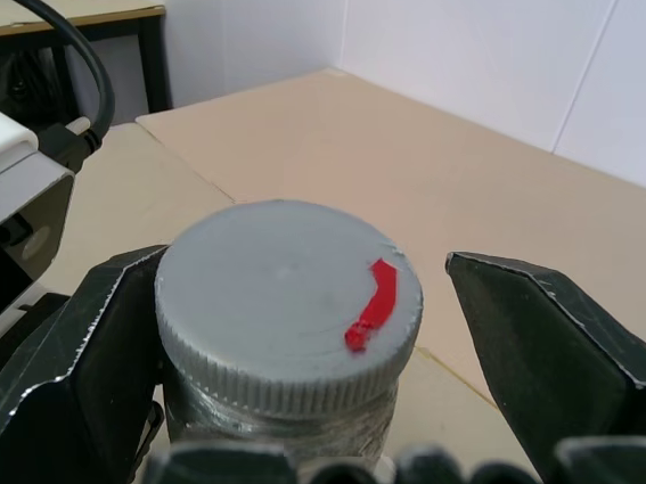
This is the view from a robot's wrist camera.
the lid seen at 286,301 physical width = 4.4 cm
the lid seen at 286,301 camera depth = 7.0 cm
